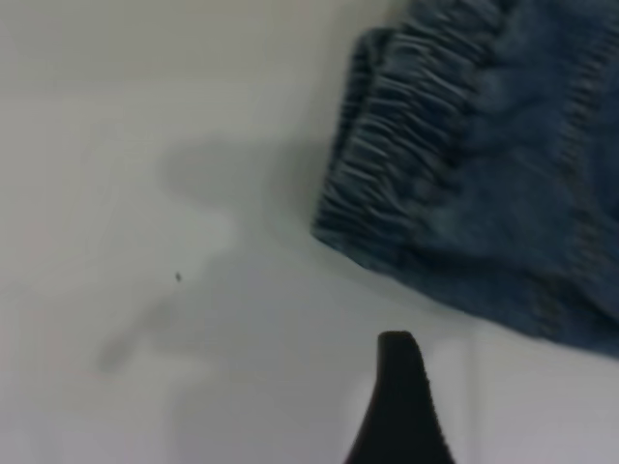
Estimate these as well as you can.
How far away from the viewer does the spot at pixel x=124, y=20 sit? 28.9 cm
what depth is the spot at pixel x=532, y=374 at 27.7 cm
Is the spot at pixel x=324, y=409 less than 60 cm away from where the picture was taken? Yes
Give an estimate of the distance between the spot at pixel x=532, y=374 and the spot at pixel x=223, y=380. 14.2 cm
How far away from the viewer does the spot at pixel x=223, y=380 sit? 27.1 cm
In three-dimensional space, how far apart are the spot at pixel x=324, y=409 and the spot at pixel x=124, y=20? 20.8 cm
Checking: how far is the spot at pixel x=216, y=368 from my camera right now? 27.4 cm
